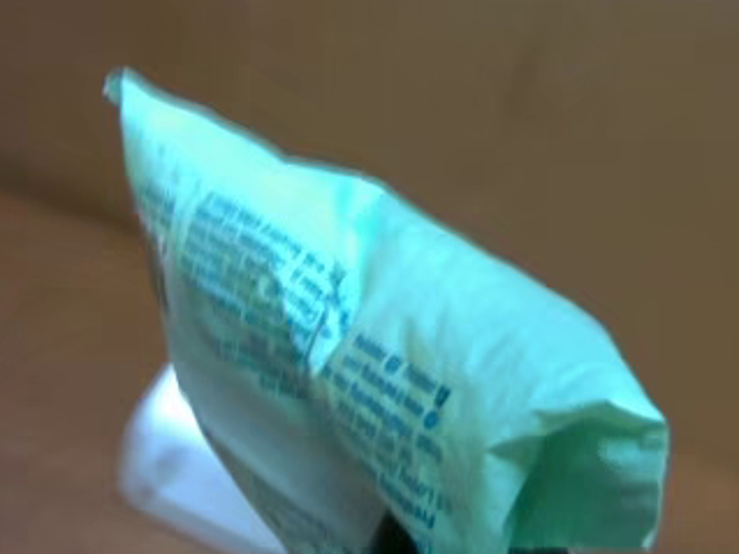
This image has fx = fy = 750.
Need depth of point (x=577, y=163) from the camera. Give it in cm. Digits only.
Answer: 37.8
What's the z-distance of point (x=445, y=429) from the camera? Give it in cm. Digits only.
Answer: 7.8
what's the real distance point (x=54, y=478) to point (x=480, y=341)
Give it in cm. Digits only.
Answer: 34.1
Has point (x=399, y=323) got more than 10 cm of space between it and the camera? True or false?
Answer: False.
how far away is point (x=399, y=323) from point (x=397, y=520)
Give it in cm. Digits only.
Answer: 2.2
